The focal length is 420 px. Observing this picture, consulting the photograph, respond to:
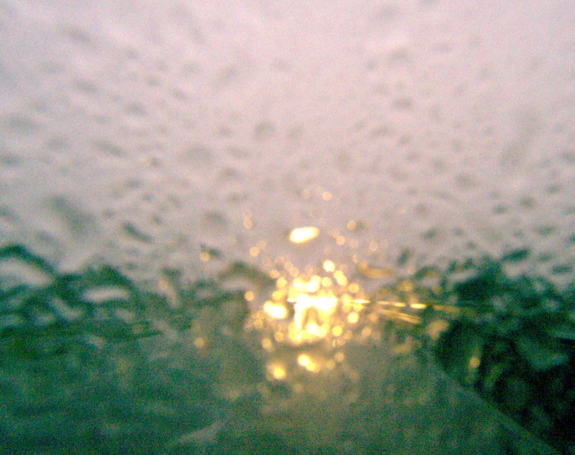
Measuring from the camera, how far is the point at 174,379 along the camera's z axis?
937cm

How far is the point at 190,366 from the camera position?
11298 millimetres

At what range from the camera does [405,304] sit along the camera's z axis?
68.3 feet

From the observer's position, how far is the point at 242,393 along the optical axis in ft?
24.4

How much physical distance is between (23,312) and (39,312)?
9.66ft

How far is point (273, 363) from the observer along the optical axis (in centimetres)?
1086

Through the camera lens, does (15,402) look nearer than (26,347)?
Yes

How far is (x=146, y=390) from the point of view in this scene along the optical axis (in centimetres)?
836

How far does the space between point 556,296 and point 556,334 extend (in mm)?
39002

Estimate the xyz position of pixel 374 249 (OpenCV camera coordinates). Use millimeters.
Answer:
(9393, 2373, 43970)

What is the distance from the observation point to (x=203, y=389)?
806 cm

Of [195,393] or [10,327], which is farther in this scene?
[10,327]

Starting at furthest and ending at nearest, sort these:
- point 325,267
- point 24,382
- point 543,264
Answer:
1. point 543,264
2. point 24,382
3. point 325,267

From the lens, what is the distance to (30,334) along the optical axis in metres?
43.5

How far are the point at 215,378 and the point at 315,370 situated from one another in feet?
7.41

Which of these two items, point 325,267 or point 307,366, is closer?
point 325,267

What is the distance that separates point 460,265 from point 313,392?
203 feet

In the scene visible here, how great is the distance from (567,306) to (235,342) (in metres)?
26.5

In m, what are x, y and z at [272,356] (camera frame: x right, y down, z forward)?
(-0.39, 3.88, 12.33)

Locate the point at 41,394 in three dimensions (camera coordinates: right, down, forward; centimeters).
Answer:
(-485, 337, 865)

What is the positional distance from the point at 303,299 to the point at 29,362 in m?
41.1

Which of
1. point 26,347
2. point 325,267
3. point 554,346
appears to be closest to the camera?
point 325,267

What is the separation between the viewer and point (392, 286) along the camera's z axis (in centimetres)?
4319
